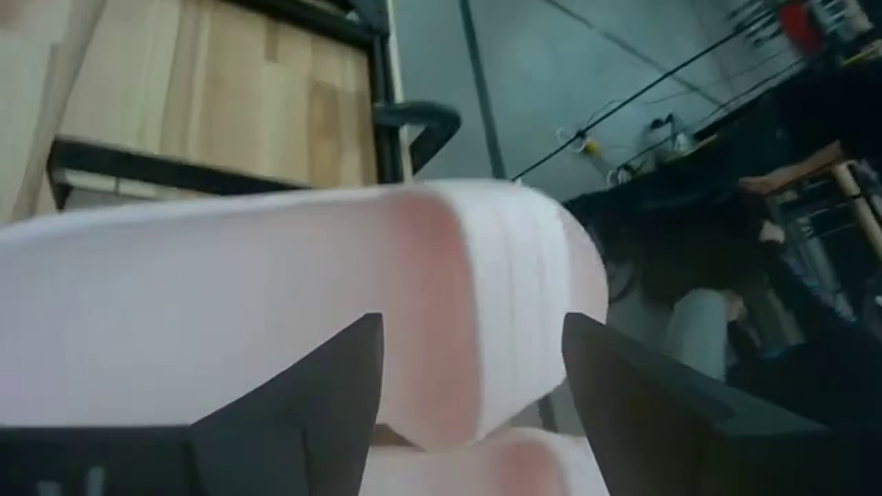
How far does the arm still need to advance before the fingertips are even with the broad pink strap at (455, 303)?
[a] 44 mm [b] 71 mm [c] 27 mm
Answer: [a]
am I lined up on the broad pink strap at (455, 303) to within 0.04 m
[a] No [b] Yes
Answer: [b]
